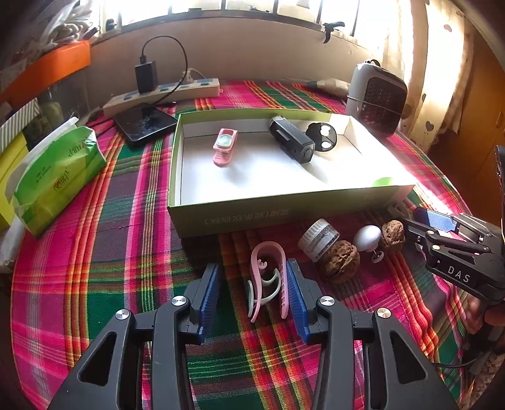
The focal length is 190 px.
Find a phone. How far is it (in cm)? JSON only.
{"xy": [145, 123], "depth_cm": 23.5}
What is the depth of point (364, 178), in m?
0.204
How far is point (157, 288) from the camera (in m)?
0.114
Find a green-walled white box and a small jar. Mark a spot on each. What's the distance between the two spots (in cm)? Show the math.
Green-walled white box: pixel (284, 211), depth ≈ 13.7 cm
Small jar: pixel (317, 238), depth ≈ 12.1 cm
Gap in the image plane ≈ 2.6 cm
Depth gap = 13.7 - 12.1 = 1.6 cm
Straight-line distance = sqrt(gap in the image plane^2 + depth gap^2) = sqrt(2.6^2 + 1.6^2) = 3.1 cm
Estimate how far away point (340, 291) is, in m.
0.122
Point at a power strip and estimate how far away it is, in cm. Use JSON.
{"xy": [164, 95], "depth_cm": 29.9}
